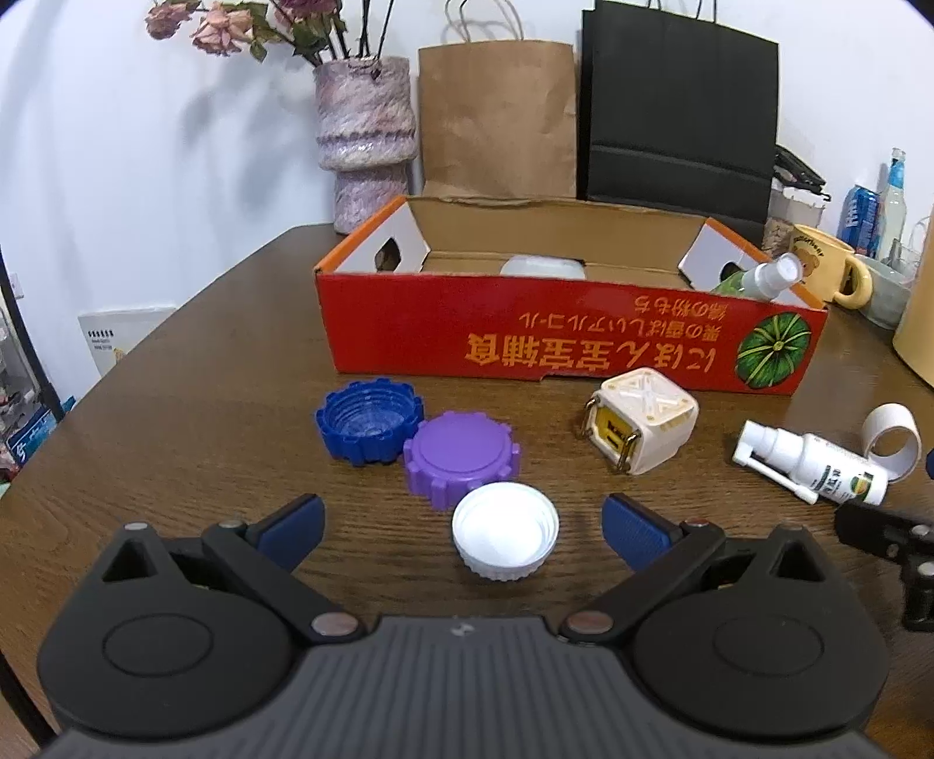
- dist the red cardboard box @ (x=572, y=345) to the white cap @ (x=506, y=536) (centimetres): 12.9
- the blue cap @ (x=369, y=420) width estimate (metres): 0.053
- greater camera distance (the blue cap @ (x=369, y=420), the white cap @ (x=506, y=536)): blue cap
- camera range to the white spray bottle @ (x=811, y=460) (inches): 6.8
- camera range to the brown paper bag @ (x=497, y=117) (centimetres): 47.9
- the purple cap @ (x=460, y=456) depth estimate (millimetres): 193
